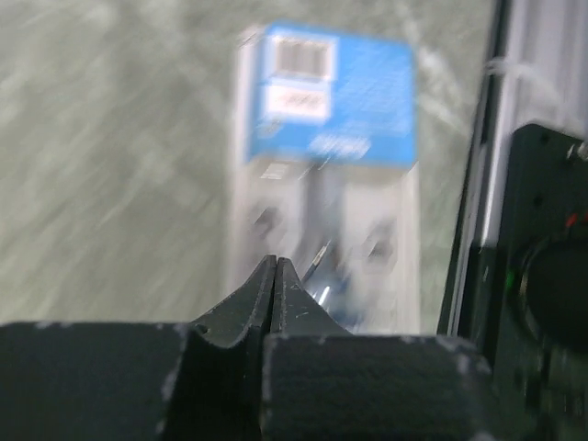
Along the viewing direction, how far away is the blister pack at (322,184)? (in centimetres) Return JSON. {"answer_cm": 19.4}
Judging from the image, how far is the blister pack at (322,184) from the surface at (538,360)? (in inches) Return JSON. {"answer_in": 6.0}
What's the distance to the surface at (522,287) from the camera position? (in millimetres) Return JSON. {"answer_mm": 192}
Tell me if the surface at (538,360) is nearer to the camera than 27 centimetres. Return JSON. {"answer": true}
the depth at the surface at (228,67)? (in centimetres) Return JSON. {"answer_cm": 19.5}
